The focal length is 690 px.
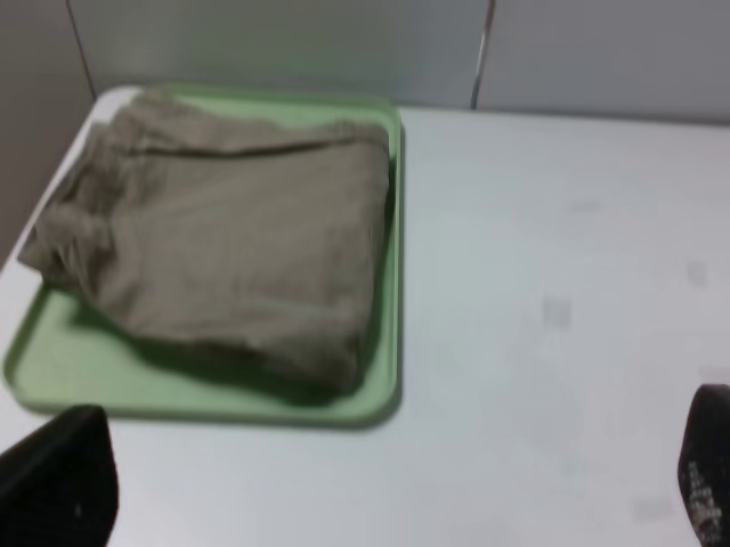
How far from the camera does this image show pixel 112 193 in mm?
521

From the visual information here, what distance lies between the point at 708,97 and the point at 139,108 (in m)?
0.54

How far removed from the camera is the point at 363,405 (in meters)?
0.46

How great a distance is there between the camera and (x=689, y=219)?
2.016 ft

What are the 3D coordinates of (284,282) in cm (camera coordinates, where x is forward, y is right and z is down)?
(47.1, -5.4, 0.8)

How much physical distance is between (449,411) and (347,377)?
0.243ft

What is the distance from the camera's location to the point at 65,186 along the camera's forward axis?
49.5cm

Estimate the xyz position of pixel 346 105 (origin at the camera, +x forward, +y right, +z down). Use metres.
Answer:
(0.698, -0.018, -0.165)

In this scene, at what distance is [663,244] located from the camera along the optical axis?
59.2 cm

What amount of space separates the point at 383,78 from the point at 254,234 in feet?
0.89

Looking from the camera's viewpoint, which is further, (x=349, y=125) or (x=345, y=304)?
(x=349, y=125)

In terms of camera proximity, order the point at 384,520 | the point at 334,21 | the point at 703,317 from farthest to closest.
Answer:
the point at 334,21, the point at 703,317, the point at 384,520

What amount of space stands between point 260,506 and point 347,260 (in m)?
0.18

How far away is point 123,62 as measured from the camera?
694mm

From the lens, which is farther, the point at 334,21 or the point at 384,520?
the point at 334,21

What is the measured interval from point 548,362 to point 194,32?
0.45 metres

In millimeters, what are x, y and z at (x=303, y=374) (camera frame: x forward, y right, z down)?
(450, -39, 68)

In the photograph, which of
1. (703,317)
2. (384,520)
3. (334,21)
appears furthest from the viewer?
(334,21)

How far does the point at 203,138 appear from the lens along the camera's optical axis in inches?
22.86

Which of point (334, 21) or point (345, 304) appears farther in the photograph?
point (334, 21)

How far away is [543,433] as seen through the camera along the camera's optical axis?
18.20 inches

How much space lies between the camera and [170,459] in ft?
1.43

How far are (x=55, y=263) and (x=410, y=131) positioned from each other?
1.185 ft
